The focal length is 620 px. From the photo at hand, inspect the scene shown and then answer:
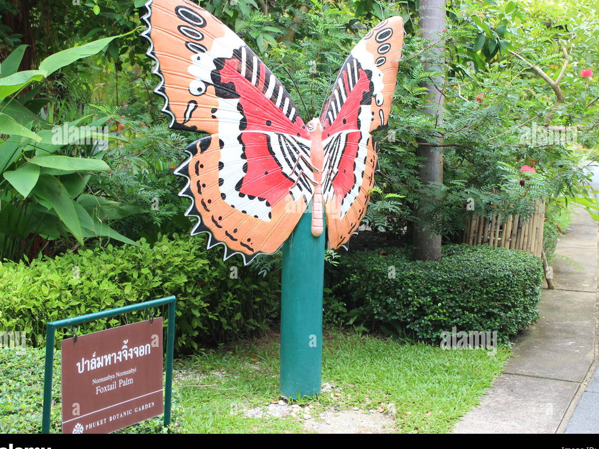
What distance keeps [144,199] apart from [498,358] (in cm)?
323

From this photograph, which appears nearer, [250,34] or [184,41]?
[184,41]

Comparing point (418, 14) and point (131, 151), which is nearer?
point (131, 151)

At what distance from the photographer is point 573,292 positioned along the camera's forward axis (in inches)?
292

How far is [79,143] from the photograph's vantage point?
4.88 metres

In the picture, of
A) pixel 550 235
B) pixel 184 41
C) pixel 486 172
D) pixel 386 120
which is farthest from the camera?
pixel 550 235

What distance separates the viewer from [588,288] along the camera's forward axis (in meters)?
7.55

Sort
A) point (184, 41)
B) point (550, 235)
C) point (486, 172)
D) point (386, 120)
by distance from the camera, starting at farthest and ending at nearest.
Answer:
1. point (550, 235)
2. point (486, 172)
3. point (386, 120)
4. point (184, 41)

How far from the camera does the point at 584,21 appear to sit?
23.8ft

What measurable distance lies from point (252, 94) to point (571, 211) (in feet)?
31.5

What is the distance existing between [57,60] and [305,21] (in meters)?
2.83

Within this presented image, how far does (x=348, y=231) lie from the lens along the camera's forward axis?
15.0 feet

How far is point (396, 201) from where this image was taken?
5.71 metres

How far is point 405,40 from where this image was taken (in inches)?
214

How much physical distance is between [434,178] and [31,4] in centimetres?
505

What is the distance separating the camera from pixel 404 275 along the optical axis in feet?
18.5

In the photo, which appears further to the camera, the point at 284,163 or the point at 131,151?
the point at 131,151

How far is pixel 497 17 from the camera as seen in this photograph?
6071 mm

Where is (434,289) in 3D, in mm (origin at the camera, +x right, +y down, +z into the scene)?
(1213, 583, 5509)

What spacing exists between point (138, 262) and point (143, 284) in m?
0.20

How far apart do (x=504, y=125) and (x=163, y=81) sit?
11.2 ft

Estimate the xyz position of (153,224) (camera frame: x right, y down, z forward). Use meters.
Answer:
(-1.27, 0.00, 5.39)

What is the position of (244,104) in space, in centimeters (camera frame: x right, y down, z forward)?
(-33, -72, 372)
